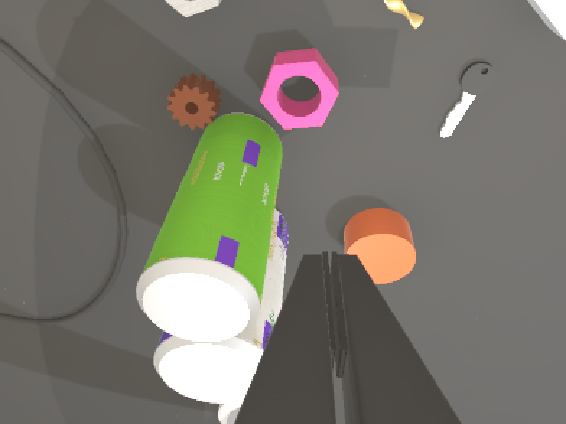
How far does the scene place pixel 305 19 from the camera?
24.2 cm

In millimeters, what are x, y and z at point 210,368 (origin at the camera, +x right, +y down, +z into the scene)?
(-38, 83, 242)

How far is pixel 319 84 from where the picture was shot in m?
0.24

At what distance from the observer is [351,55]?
9.91 inches

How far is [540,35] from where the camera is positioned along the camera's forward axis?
23.6 cm

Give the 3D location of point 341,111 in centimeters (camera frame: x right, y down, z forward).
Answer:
(3.7, -6.2, 27.4)

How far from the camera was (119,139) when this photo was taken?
30.0 cm

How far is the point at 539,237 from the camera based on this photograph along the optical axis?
0.32 meters

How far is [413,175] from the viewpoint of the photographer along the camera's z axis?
29.9 cm

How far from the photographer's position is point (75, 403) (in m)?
0.53

